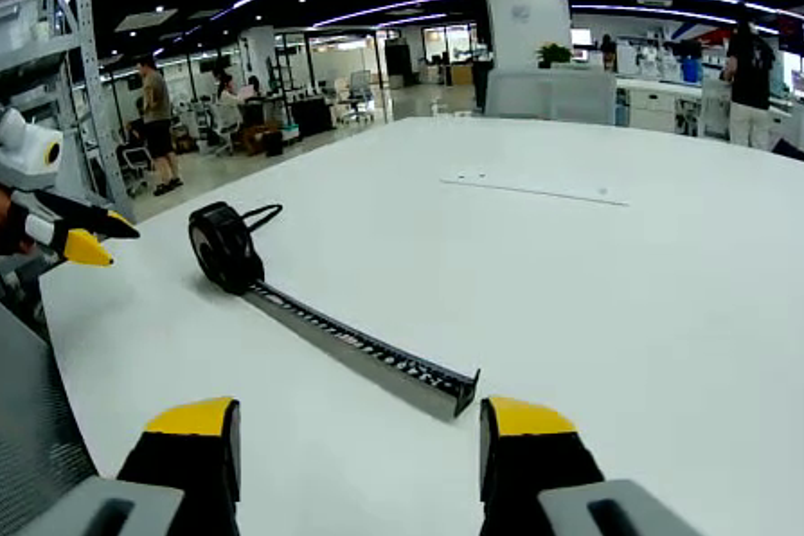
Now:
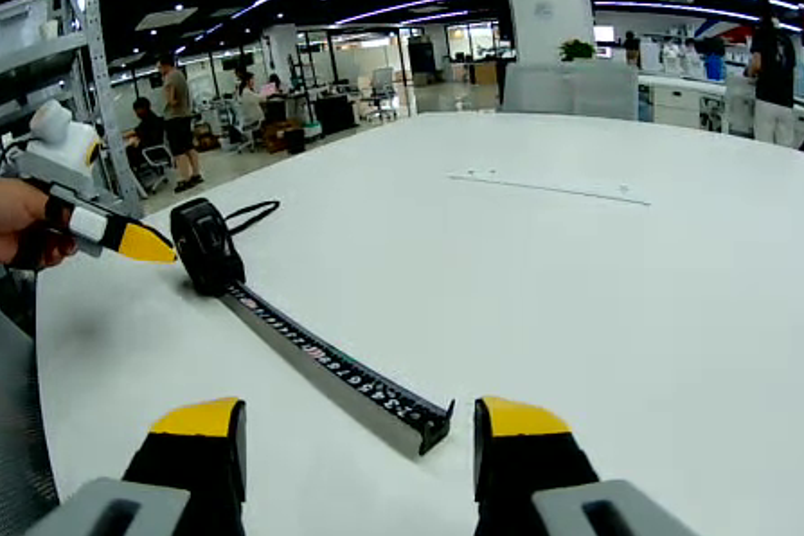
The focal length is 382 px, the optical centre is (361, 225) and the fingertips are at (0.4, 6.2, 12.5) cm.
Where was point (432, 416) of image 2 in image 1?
[461, 384]
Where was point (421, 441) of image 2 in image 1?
[456, 404]
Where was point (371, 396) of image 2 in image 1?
[406, 372]
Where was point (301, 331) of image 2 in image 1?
[330, 322]
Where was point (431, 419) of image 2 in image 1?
[461, 386]
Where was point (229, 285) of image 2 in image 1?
[251, 283]
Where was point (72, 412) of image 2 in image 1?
[108, 407]
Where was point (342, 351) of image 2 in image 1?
[372, 337]
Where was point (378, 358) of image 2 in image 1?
[405, 343]
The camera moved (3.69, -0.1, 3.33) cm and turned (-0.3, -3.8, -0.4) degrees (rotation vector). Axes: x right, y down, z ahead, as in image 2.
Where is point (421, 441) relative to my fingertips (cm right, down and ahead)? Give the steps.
In image 1: (456, 404)
Lens distortion: large, but it mostly cancels out here
Corrected for the turn = (456, 404) rotated by (0.3, 3.8, 0.4) degrees = (482, 406)
Disparity in x = 482 − 421 = 61 px
Pixels from centre = 482 − 361 = 121 px
Depth = (focal length × move right − pixels from centre × move ahead) / disparity = (382 × 3.69 − 121 × 3.33) / 61 = (1409.58 − 402.93) / 61 = 1006.65 / 61 = 16.5 cm
Right of the camera ≈ 3.0 cm
Down from the camera ≈ 10.6 cm
Offset = (right, down, depth) − fingertips = (3.0, 10.6, 16.5) − (0.4, 6.2, 12.5) = (2.6, 4.4, 4.0) cm
Between the fingers? no
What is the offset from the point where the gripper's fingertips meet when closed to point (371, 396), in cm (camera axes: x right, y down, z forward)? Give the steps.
In image 1: (406, 372)
Lens distortion: small
Corrected for the turn = (406, 372) rotated by (0.3, 3.8, 0.4) degrees = (431, 372)
Disparity in x = 431 − 371 = 60 px
Pixels from centre = 431 − 361 = 70 px
Depth = (focal length × move right − pixels from centre × move ahead) / disparity = (382 × 3.69 − 70 × 3.33) / 60 = (1409.58 − 233.1) / 60 = 1176.48 / 60 = 19.6 cm
Right of the camera ≈ 0.5 cm
Down from the camera ≈ 9.5 cm
Offset = (right, down, depth) − fingertips = (0.5, 9.5, 19.6) − (0.4, 6.2, 12.5) = (0.1, 3.3, 7.1) cm
Between the fingers? no
